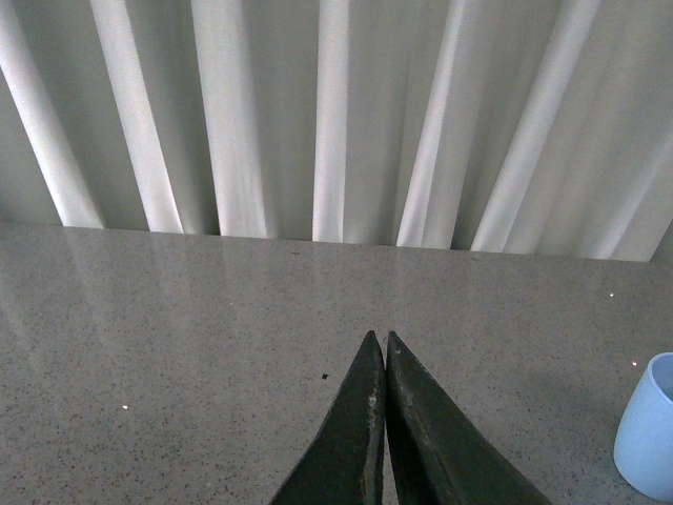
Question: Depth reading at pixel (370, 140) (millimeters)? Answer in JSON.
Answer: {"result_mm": 588}

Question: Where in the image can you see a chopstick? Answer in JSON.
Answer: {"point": null}

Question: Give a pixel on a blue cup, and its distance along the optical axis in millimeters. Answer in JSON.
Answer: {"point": [647, 426], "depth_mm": 324}

